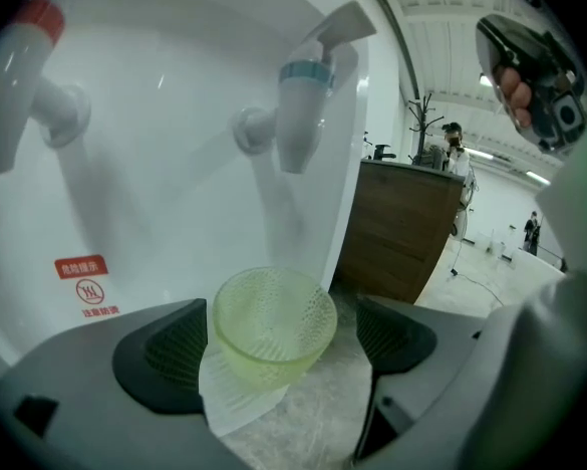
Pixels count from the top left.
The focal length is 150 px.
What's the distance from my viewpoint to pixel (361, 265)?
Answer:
66.4 centimeters.
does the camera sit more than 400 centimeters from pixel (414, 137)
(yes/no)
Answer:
No.
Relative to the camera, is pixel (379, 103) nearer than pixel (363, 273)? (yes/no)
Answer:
No.
